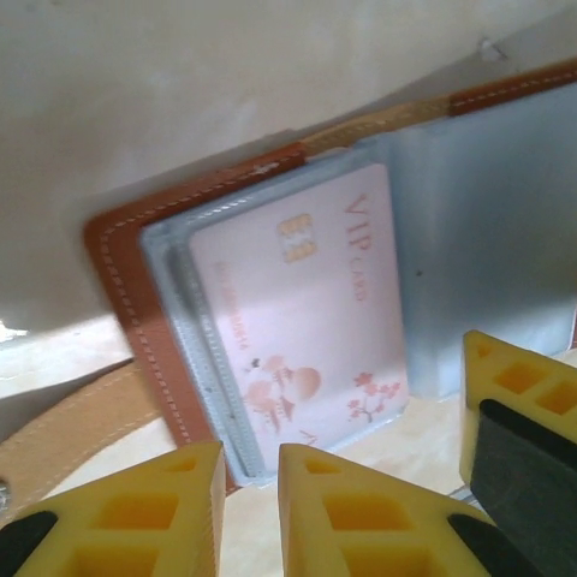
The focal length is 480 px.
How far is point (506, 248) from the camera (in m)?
0.143
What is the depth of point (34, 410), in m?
0.122
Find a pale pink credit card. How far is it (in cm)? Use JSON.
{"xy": [298, 273], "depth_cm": 12.4}
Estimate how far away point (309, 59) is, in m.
0.114
